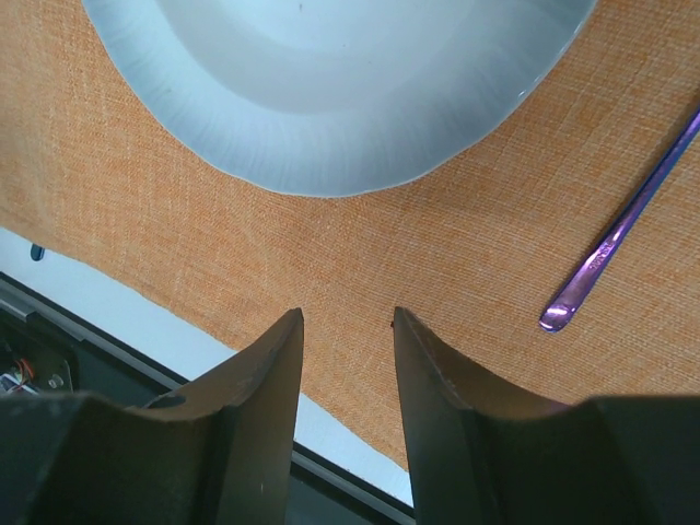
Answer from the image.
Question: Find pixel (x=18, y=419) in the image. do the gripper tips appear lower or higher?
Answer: higher

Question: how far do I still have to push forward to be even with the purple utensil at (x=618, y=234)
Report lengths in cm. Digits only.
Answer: 3.5

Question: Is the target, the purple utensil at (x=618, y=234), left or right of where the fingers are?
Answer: right

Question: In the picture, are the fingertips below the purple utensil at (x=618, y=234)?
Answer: yes

